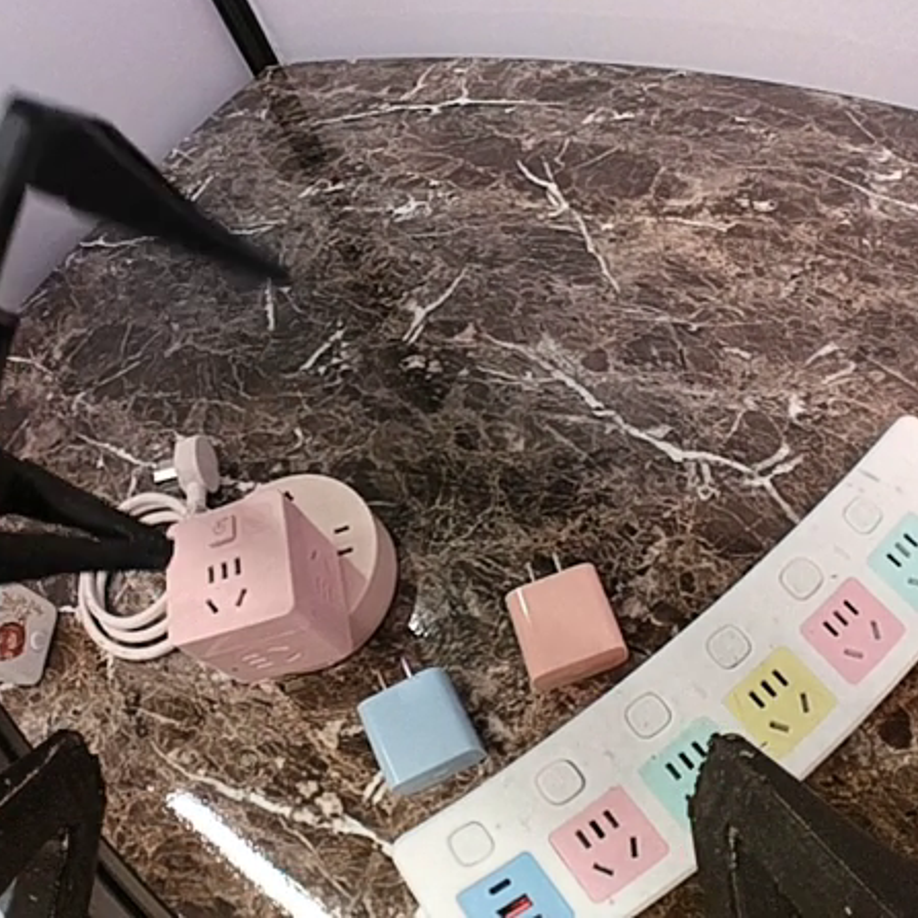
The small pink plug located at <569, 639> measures 1.6 inches across.
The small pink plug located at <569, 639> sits 10.8 inches from the camera.
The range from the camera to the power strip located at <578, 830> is 8.9 inches.
